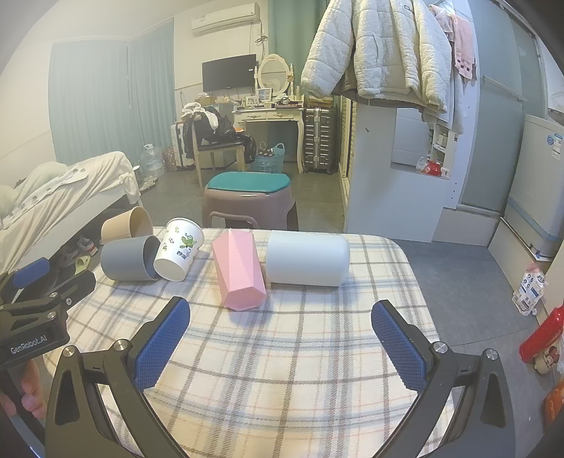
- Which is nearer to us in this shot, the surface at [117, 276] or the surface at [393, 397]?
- Closer: the surface at [393, 397]
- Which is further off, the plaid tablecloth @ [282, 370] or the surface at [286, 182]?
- Looks like the surface at [286, 182].
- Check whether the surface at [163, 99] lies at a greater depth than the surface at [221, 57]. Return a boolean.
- true
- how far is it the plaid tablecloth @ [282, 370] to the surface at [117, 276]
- Looks like 0.289 meters.
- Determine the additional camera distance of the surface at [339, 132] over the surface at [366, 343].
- 1.827 meters farther.
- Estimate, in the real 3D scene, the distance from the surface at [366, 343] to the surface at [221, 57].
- About 3.090 meters apart.
